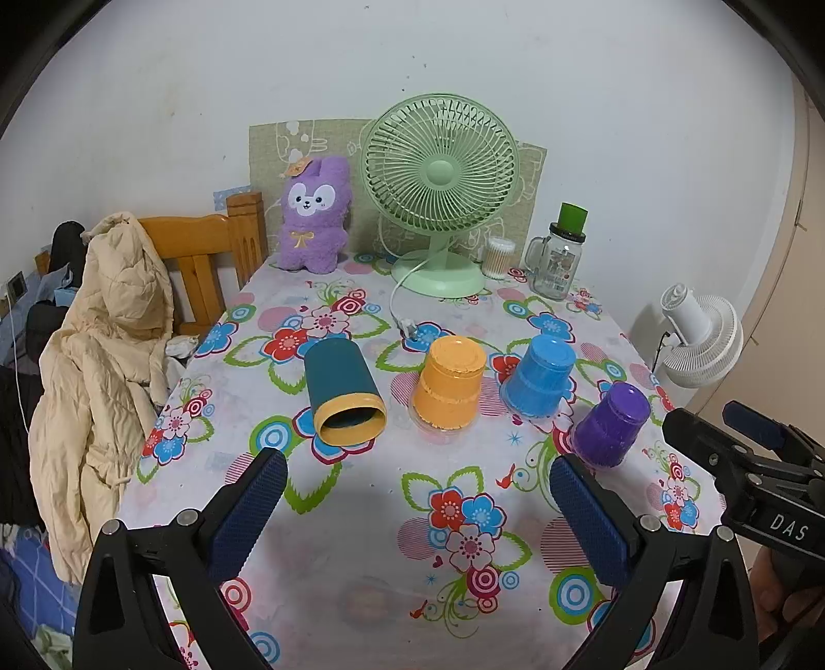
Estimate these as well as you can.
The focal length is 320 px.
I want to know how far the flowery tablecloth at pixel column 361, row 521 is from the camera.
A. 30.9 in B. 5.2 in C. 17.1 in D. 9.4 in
D.
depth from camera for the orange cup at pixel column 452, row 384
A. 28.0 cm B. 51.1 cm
A.
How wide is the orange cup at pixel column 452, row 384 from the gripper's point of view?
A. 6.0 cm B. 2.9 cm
A.
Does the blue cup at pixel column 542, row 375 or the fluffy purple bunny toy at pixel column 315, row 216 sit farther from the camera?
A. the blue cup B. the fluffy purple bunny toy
B.
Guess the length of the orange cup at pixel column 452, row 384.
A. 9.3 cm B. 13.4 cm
A.
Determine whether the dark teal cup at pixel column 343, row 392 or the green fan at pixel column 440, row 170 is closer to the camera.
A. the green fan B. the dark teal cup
B.
